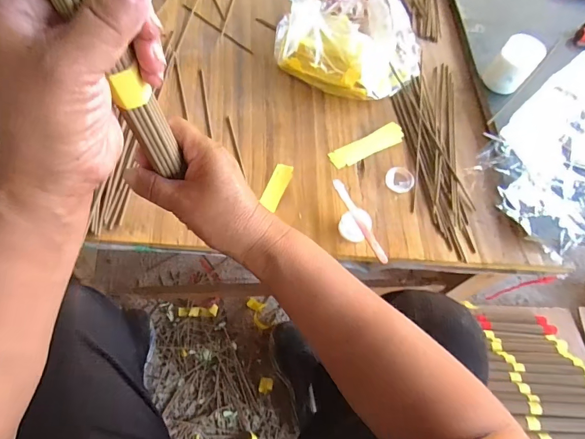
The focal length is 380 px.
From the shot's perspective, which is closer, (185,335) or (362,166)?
(362,166)

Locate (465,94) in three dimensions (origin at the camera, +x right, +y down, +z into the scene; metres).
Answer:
(0.279, -0.202, 0.661)

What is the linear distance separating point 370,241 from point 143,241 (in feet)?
0.899

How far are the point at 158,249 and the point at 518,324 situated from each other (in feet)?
2.920

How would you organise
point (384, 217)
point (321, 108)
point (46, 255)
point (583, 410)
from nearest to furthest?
point (46, 255) < point (384, 217) < point (321, 108) < point (583, 410)

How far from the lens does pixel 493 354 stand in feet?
2.676

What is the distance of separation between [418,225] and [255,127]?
0.865 feet

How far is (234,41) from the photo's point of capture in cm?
63.4

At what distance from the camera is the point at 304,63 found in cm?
58.6

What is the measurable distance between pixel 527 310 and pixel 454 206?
0.581m

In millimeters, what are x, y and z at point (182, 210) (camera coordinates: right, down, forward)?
(-77, -6, 256)

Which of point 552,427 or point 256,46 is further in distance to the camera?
point 552,427

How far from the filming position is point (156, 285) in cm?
83.8

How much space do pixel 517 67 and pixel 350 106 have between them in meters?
0.252

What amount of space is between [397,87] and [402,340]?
0.481 m

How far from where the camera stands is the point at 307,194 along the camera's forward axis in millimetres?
516

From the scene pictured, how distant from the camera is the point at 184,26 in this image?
0.626 m

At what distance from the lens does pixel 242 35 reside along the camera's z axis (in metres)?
0.644

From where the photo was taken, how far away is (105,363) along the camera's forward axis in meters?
0.375

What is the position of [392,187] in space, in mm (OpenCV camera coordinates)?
(136, -43, 545)

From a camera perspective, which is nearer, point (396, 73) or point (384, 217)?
point (384, 217)

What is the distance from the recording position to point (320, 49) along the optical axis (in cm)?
57.2

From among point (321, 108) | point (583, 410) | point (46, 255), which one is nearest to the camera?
point (46, 255)
